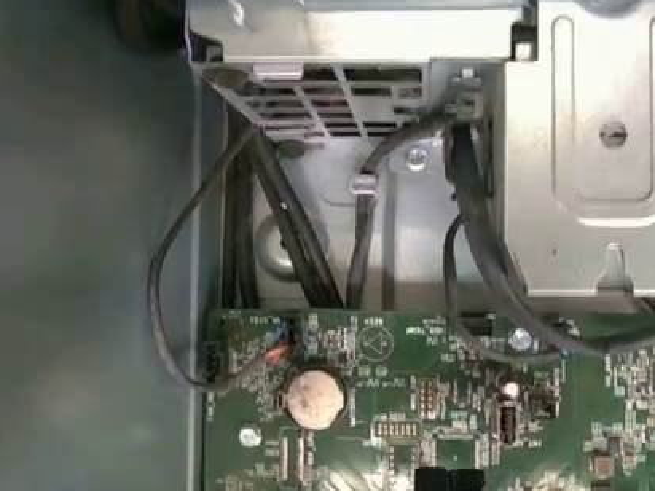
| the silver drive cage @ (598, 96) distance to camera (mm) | 141 |
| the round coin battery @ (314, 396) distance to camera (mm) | 216 |
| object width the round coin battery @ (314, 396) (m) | 0.020 |
